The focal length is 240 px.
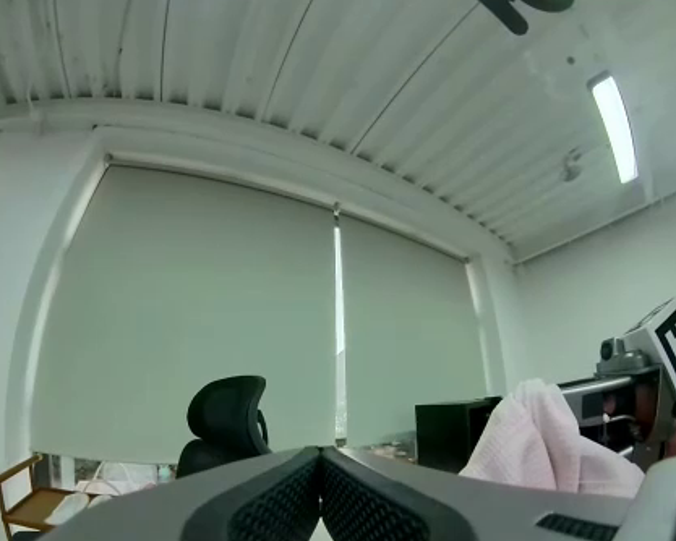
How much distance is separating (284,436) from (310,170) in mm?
1865

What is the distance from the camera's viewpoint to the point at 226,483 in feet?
0.17

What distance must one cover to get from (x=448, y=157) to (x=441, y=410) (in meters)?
2.04

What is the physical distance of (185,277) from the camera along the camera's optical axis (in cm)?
128.4

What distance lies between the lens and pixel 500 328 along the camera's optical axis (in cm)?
241.0

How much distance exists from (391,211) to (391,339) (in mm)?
1166

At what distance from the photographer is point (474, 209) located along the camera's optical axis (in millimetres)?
2695

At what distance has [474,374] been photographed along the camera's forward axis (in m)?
2.19

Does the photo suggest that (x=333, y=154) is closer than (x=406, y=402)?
No

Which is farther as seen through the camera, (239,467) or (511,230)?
(511,230)

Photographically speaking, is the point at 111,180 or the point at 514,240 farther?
the point at 514,240

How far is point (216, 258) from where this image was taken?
143.0cm

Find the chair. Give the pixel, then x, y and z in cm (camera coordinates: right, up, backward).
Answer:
(226, 417), at (-21.8, -27.8, -38.6)

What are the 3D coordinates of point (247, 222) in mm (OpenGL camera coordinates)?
(-618, 346, -1651)

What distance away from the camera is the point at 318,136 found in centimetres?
189.8

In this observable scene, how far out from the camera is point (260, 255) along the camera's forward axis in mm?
1590

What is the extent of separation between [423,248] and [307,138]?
1.53 m

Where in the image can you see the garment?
[537,438]

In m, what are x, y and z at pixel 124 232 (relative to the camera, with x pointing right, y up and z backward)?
(-1.274, 0.297, -1.206)
